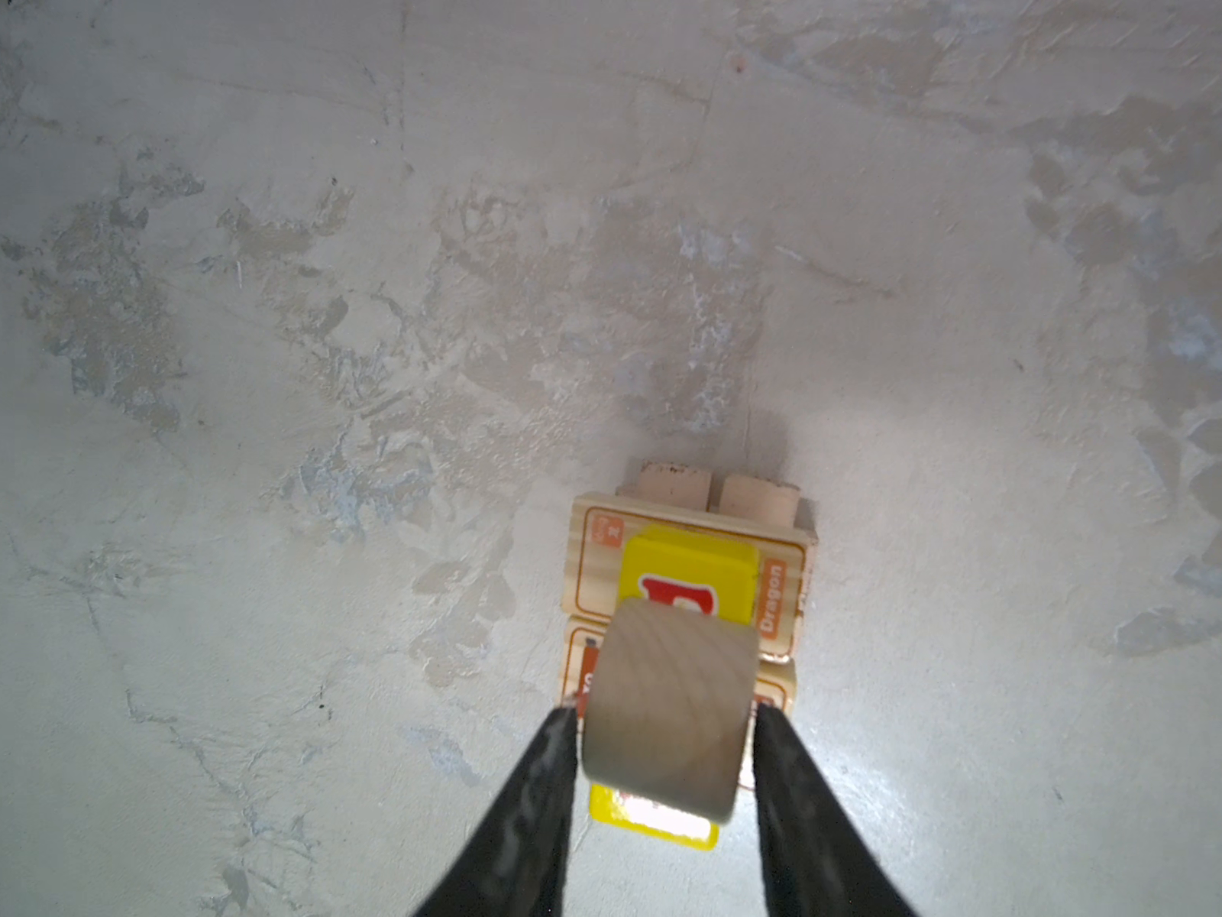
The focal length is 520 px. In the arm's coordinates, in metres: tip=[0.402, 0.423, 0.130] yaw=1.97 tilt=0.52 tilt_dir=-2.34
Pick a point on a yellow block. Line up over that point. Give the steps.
Yellow block: at (687, 561)
Where the gripper would land: (660, 746)
Offset right in the picture ≈ 0.002 m
Offset up in the picture ≈ 0.028 m
Picture right, in the arm's axes = (cos(yaw), sin(yaw)) = (cos(1.97), sin(1.97)) = (-0.389, 0.921)
Picture up, in the arm's axes = (-sin(yaw), cos(yaw)) = (-0.921, -0.389)
Move = offset right * picture right + offset up * picture up = 0.002 * (-0.389, 0.921) + 0.028 * (-0.921, -0.389) = (-0.027, -0.009) m
Goal = tip + move = (0.402, 0.423) + (-0.027, -0.009) = (0.375, 0.414) m
Length of the move = sqrt((-0.027)^2 + (-0.009)^2) = 0.028 m
Lined up to begin with (within 0.02 m)? 0.028 >= 0.02, so no
